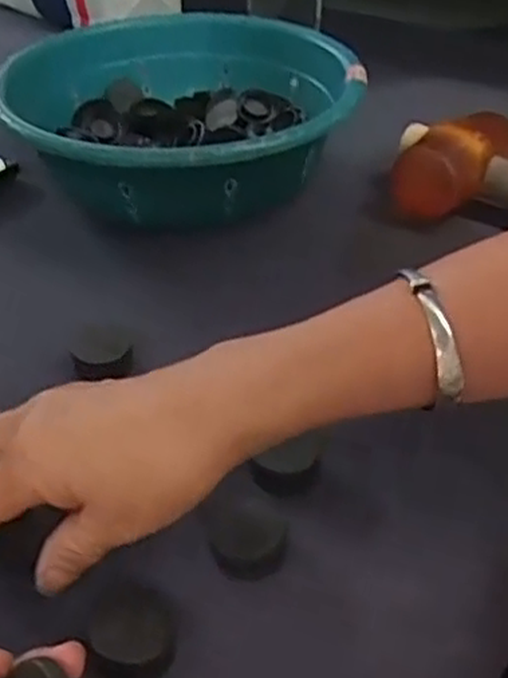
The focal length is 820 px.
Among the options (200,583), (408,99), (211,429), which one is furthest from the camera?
(408,99)

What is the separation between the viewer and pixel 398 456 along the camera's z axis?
404mm

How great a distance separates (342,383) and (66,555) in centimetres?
13.4

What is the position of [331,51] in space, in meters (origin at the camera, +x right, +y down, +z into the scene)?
(0.061, -0.225, 0.643)

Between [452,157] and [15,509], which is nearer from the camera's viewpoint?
[15,509]

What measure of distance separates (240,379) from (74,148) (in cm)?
26.6

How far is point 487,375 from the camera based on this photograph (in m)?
0.341

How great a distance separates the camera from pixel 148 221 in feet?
1.855

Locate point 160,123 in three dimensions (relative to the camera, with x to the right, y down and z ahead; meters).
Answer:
(-0.076, -0.174, 0.664)

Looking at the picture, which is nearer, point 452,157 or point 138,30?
point 452,157

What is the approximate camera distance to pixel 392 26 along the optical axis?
101.9 centimetres

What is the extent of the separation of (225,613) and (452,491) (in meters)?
0.131

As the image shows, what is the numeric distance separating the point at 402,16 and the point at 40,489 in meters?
0.876

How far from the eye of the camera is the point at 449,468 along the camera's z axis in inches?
15.99

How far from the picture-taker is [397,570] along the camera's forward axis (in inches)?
14.57

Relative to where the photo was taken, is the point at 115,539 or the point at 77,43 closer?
the point at 115,539

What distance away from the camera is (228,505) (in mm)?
371

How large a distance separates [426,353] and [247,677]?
0.479ft

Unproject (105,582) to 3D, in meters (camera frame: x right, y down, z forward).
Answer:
(-0.063, 0.103, 0.346)

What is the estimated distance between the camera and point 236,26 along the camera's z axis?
2.297 feet

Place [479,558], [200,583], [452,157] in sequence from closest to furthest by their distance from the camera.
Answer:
[200,583], [479,558], [452,157]

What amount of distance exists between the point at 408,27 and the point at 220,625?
2.863 ft

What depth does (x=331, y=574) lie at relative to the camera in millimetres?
363
